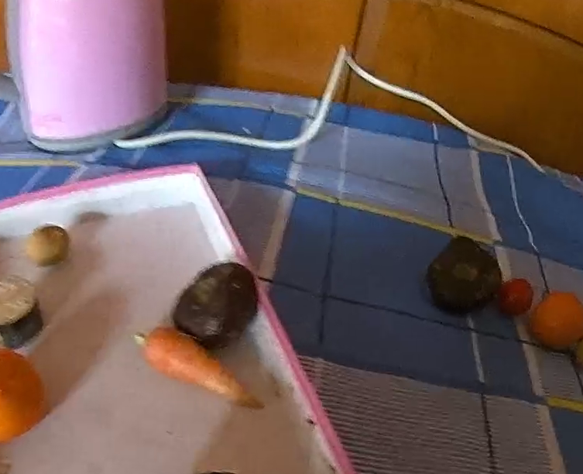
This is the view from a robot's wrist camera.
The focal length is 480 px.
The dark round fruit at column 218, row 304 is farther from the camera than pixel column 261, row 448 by 3.1 centimeters.
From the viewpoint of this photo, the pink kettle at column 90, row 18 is 33.9 centimeters away.
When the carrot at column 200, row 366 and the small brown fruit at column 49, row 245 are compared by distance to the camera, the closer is the carrot.
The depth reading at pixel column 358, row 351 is 24.7 centimeters.
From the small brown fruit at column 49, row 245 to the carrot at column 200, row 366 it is 13.1 centimeters.
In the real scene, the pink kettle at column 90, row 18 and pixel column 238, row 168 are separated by 18.3 centimeters, point to point.
